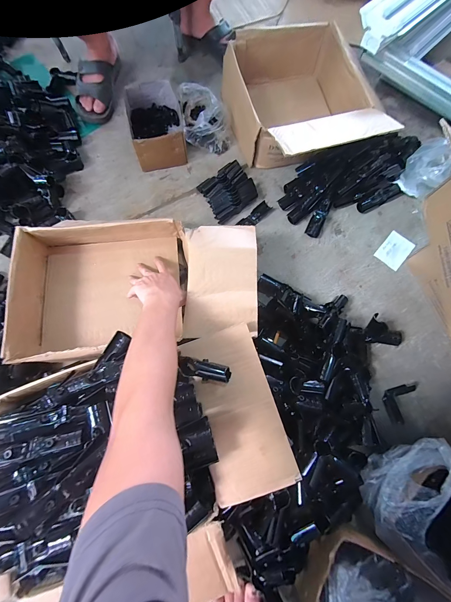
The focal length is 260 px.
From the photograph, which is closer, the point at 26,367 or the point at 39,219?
the point at 26,367

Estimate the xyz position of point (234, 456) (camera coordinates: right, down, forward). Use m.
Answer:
(0.014, 0.248, 0.422)

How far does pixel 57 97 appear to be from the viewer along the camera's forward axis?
2.561 ft

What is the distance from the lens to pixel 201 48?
84.8cm

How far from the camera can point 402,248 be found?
2.240 feet

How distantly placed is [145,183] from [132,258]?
25.4 centimetres

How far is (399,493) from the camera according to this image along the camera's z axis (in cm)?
45.4

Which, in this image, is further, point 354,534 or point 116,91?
point 116,91

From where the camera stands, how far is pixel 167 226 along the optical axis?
56.2cm

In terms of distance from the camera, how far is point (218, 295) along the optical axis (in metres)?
0.498

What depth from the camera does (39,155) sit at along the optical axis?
71.7 centimetres

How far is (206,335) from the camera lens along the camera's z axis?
1.562 feet

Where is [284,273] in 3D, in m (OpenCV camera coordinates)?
(0.147, -0.068, 0.663)

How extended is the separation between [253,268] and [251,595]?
0.583m

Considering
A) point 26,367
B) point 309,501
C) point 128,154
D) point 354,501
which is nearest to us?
point 309,501

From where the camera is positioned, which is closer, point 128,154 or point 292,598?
point 292,598

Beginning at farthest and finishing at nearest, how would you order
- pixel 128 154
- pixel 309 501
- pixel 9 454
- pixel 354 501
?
pixel 128 154, pixel 354 501, pixel 309 501, pixel 9 454

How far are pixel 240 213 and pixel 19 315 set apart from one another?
0.542 metres

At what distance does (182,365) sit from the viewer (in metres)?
0.458

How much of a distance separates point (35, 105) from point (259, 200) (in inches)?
26.94

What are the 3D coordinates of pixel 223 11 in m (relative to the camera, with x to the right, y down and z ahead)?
(-0.005, -0.980, 0.894)

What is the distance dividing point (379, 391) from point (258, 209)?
1.723 feet

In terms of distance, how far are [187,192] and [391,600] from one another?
961 mm
